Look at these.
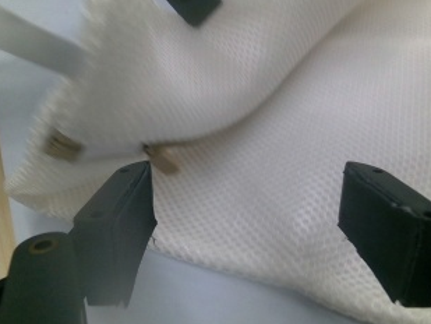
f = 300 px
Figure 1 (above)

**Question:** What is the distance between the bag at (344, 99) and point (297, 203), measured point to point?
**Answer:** 8.6 cm

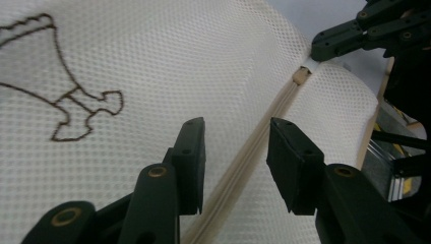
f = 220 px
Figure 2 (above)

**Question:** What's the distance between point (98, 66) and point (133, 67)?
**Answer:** 2.1 cm

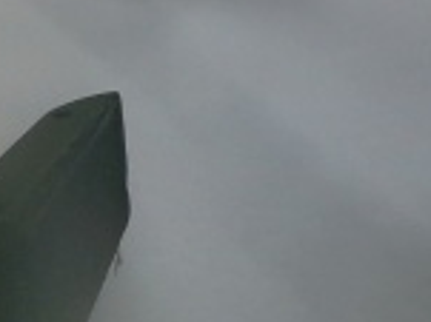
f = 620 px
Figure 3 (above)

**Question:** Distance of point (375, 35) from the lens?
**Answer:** 15.1 cm

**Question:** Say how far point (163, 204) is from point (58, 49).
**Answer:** 5.3 cm

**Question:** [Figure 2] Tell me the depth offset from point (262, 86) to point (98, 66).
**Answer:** -3.8 cm

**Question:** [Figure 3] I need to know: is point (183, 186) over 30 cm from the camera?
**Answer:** No

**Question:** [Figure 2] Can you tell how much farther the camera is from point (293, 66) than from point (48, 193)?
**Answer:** 11.3 cm

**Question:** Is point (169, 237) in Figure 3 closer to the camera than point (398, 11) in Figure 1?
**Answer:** Yes

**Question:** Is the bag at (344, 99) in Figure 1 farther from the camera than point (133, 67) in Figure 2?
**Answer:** Yes

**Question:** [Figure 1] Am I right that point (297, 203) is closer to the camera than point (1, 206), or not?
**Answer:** Yes

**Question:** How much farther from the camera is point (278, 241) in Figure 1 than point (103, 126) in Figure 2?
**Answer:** 4.0 cm

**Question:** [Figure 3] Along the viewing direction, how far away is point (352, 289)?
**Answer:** 12.8 cm

